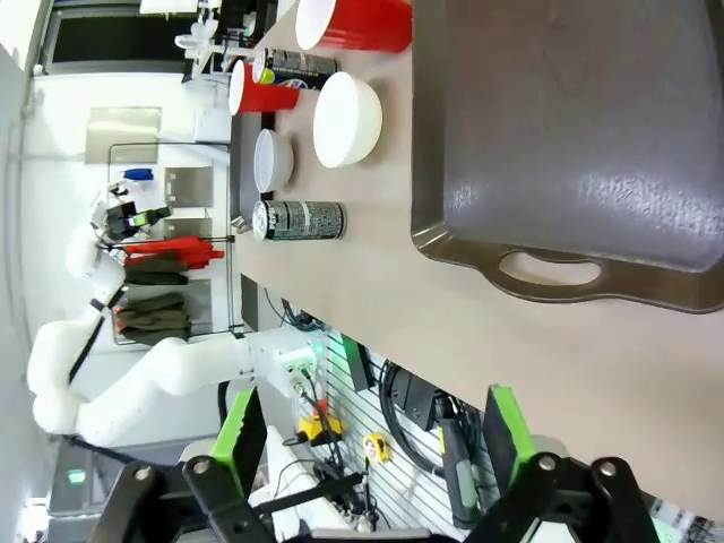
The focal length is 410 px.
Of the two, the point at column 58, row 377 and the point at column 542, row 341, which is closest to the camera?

the point at column 542, row 341

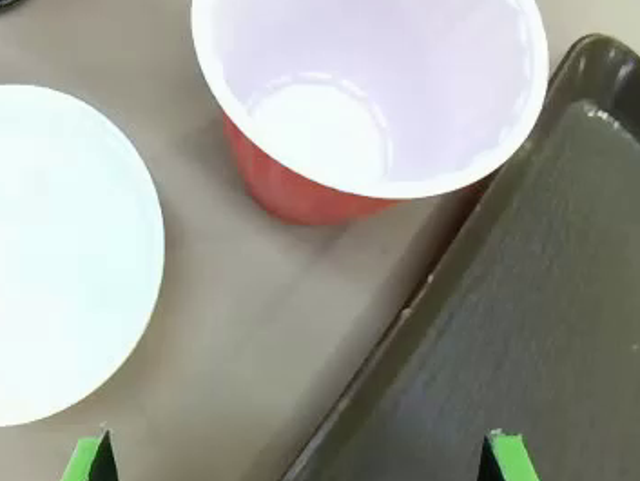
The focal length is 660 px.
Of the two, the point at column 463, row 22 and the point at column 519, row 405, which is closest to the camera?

the point at column 463, row 22

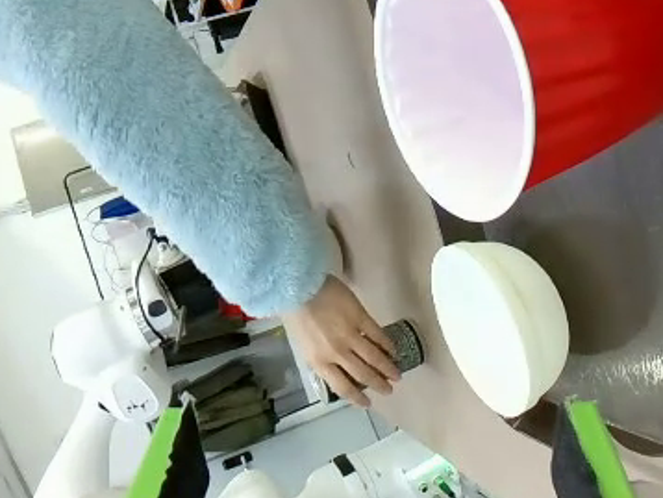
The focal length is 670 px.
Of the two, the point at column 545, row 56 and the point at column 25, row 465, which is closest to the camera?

the point at column 545, row 56

